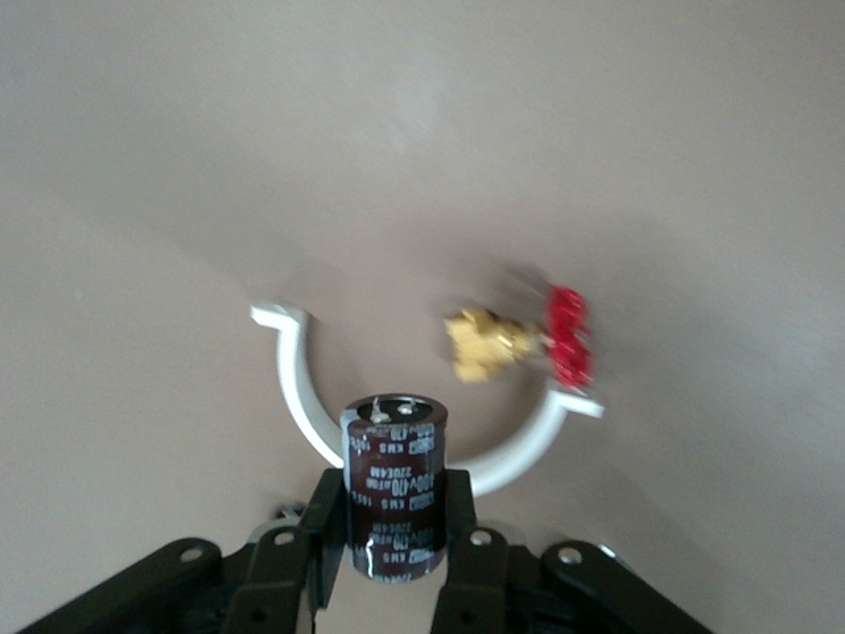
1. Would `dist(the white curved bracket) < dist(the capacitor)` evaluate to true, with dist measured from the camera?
no
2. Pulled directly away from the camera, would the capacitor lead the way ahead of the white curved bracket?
no
